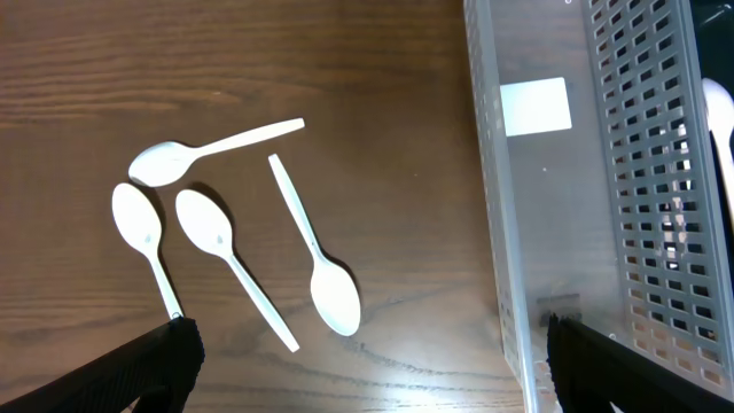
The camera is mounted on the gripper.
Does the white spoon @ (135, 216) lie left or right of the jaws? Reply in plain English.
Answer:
For alignment with the white spoon @ (135, 216), the direction of travel is left.
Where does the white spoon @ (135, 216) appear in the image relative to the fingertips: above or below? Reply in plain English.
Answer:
In the image, the white spoon @ (135, 216) is above the fingertips.
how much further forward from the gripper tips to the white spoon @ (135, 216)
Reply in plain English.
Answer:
The forward distance from the fingertips along the gripper's pointing direction to the white spoon @ (135, 216) is 22.1 cm.
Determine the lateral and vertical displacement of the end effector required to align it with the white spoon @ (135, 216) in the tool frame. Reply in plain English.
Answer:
The sideways and vertical offset from the gripper's axis to the white spoon @ (135, 216) is 20.8 cm left and 8.0 cm down.
